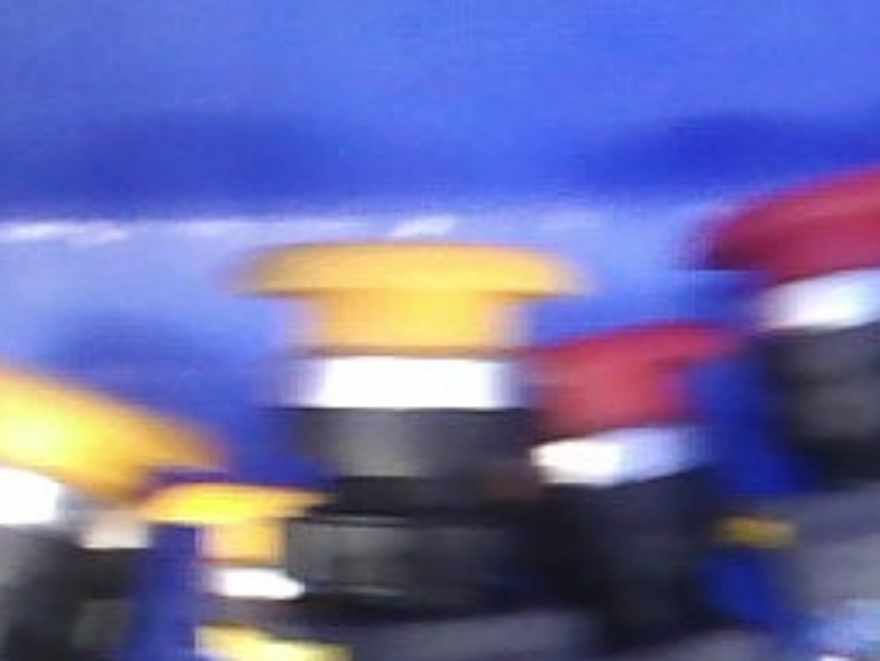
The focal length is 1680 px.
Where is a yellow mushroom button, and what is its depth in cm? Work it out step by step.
Pixel: (378, 296)
Endpoints: (412, 244), (412, 354)
Apparent size = 354 − 244 = 110 px
Actual size ≈ 1.2 cm
Distance = focal length × actual size ÷ apparent size = 1680 × 1.2 ÷ 110 = 18.3 cm
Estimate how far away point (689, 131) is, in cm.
24.0
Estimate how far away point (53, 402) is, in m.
0.199
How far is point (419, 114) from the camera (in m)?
0.239
